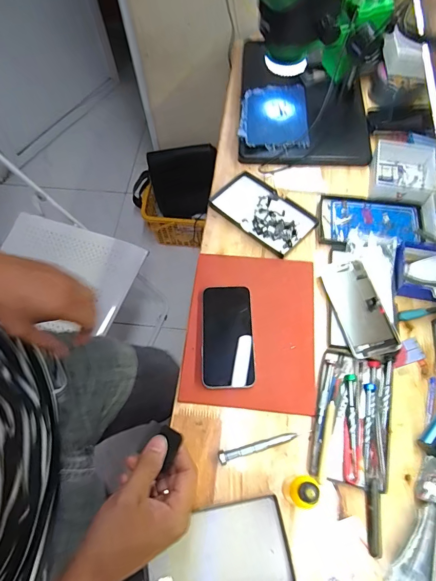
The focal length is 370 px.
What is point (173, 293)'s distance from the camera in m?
1.426

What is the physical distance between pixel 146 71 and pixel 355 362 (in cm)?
108.9

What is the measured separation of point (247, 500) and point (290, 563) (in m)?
0.082

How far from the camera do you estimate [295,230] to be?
2.154 feet

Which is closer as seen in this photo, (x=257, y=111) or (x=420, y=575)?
(x=420, y=575)

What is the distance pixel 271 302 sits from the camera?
1.958 feet

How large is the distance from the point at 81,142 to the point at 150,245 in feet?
2.423

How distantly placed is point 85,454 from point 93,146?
1657 mm

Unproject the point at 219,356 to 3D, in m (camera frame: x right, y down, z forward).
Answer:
(0.003, 0.099, 0.558)

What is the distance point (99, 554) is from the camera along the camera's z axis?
0.303 meters

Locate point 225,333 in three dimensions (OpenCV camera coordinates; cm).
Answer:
(1.2, 6.7, 57.7)

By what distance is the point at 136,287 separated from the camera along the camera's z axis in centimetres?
142.6

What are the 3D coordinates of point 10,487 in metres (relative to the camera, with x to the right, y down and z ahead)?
(-0.183, 0.174, 0.328)

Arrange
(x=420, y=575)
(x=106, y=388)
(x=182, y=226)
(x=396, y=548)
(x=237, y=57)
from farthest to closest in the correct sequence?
(x=182, y=226) → (x=237, y=57) → (x=106, y=388) → (x=396, y=548) → (x=420, y=575)

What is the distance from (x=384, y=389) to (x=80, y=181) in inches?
63.49

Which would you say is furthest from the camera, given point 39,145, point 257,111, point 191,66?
point 39,145

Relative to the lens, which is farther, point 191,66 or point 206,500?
point 191,66

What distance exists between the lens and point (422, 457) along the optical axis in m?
0.495

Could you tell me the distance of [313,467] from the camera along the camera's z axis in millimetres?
493

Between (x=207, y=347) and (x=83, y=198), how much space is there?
137.4cm

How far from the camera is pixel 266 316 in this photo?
1.926 ft

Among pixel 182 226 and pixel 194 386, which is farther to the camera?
pixel 182 226

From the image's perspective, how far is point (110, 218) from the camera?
1.643 m
